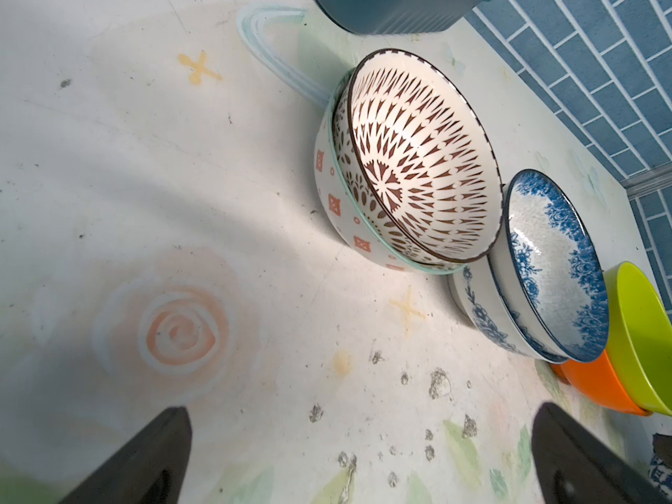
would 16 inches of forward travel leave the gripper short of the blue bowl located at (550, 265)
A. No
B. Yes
A.
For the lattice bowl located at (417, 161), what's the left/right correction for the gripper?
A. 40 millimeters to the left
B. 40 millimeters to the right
B.
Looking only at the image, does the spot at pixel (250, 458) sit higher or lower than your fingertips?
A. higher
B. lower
B.
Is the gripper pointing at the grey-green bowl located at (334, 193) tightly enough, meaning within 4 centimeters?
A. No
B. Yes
B.
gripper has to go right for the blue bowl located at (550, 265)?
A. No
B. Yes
B.
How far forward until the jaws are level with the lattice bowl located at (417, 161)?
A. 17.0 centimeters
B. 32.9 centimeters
A.
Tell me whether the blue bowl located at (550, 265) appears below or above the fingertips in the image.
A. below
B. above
B.
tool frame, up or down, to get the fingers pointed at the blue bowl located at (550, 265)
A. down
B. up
A.
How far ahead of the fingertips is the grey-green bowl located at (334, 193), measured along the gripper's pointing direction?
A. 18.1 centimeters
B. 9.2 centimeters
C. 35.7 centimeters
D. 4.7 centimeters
B.
